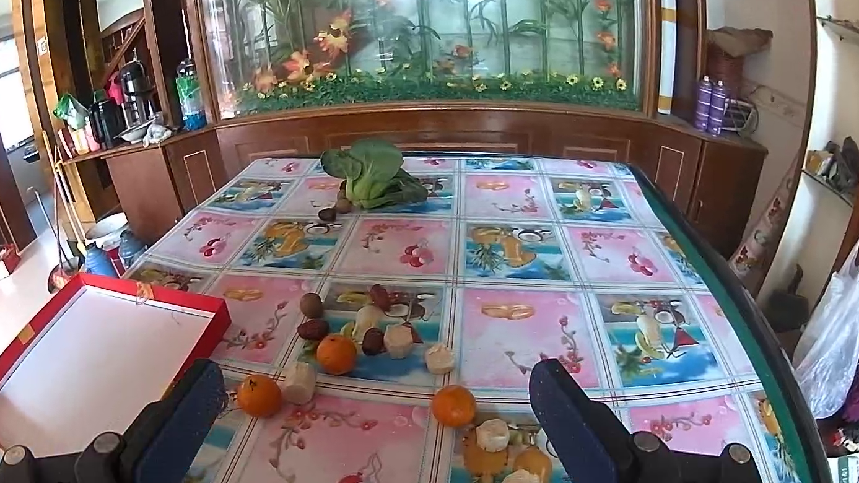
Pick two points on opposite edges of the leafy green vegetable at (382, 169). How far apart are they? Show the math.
Real size ≈ 9.5 cm
Endpoints: (346, 194), (402, 156)
Size in pixels = √((402 - 346)² + (194 - 156)²) = 68 px
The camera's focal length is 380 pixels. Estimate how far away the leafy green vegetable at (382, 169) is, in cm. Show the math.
Depth = focal length · real size / size in pixels = 380 · 9.5 / 68 = 53.1 cm
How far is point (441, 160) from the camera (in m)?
0.66
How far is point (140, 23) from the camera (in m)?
1.39
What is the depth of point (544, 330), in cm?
31.9
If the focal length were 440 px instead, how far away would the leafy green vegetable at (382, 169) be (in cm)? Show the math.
Depth = focal length · real size / size in pixels = 440 · 9.5 / 68 = 61.5 cm
